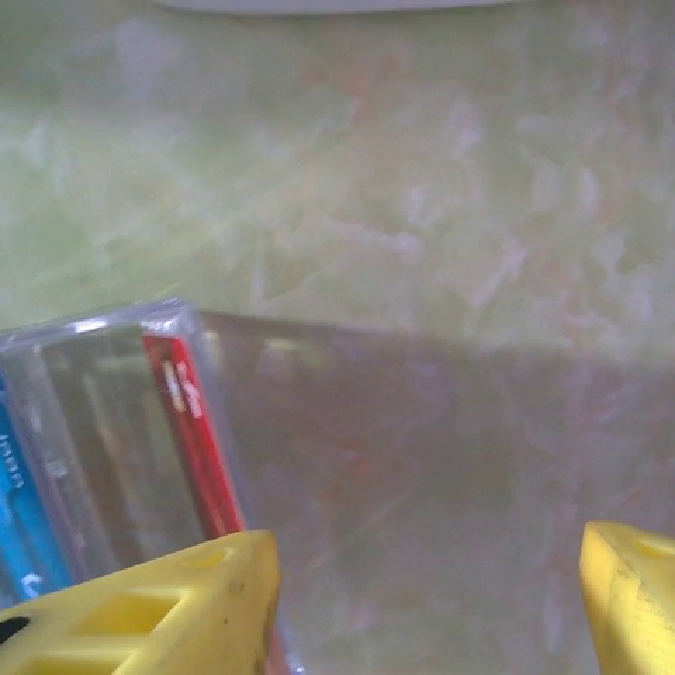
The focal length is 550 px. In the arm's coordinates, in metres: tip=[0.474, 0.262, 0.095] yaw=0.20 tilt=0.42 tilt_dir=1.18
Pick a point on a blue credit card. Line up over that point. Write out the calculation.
Blue credit card: pixel (2, 491)
Going straight down, the gripper lands at: (366, 436)
Offset right in the image ~ -0.084 m
Offset up in the image ~ 0.004 m
Image right, in the arm's axes = (cos(yaw), sin(yaw)) = (cos(0.20), sin(0.20)) = (0.980, 0.199)
Image up, in the arm's axes = (-sin(yaw), cos(yaw)) = (-0.199, 0.980)
Move = offset right * image right + offset up * image up = -0.084 * (0.980, 0.199) + 0.004 * (-0.199, 0.980) = (-0.083, -0.013) m
Goal = tip + move = (0.474, 0.262) + (-0.083, -0.013) = (0.391, 0.249) m
Length of the move = sqrt((-0.083)**2 + (-0.013)**2) = 0.084 m
Lined up to begin with (within 0.02 m)? 0.084 >= 0.02, so no
